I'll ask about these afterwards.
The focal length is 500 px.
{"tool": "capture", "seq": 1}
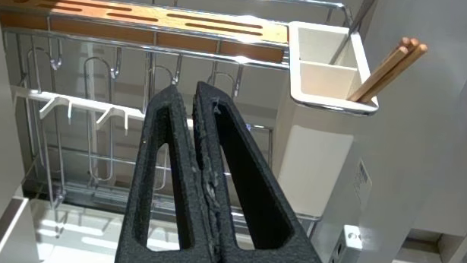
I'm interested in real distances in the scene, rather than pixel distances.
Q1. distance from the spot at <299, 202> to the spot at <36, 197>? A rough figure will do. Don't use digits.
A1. fifty-four centimetres

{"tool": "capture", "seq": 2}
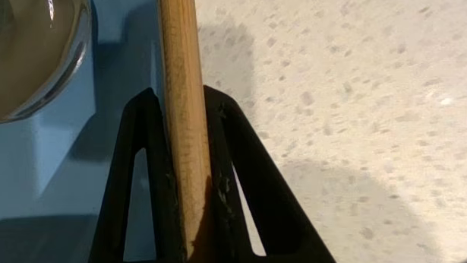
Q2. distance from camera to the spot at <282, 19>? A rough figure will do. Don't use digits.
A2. twenty-one centimetres

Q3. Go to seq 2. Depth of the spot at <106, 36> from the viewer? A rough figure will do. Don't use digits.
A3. sixteen centimetres

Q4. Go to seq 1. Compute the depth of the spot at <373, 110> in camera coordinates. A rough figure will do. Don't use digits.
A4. fifty-two centimetres

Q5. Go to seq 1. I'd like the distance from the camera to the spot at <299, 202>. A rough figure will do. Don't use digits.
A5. sixty-one centimetres

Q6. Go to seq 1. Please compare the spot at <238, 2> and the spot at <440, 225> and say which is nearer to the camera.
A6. the spot at <238, 2>

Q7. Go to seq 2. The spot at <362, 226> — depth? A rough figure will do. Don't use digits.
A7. twenty centimetres

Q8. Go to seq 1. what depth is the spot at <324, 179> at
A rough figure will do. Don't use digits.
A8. fifty-eight centimetres

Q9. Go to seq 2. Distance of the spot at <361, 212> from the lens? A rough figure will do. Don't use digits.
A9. twenty centimetres

